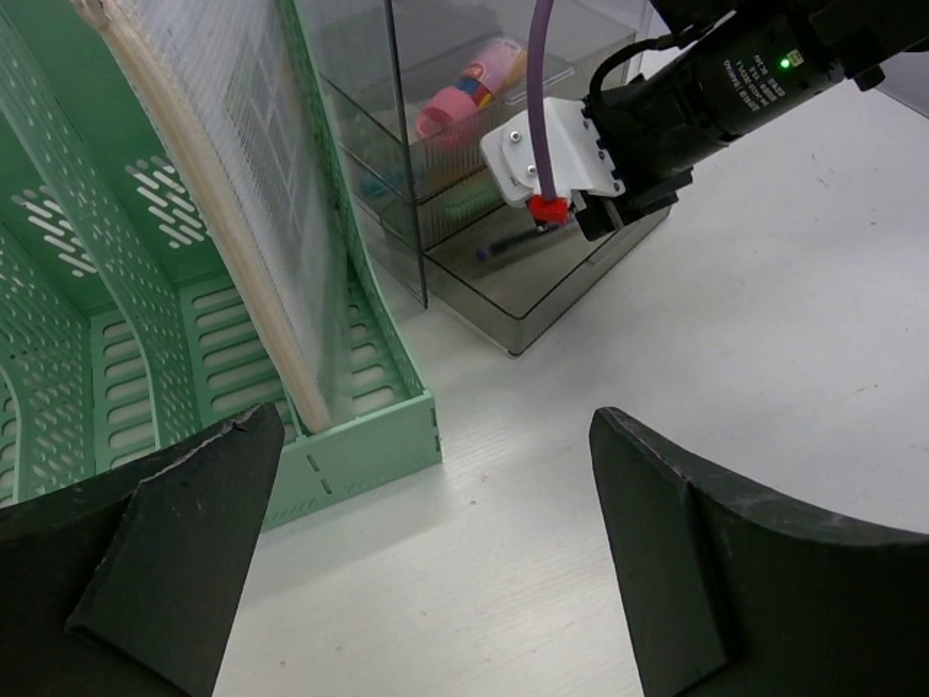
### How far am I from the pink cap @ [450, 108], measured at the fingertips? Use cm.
Distance from the claw tips to the pink cap @ [450, 108] is estimated at 33.8 cm.

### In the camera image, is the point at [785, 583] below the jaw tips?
Yes.

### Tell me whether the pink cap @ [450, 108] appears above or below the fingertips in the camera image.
In the camera image, the pink cap @ [450, 108] is above the fingertips.

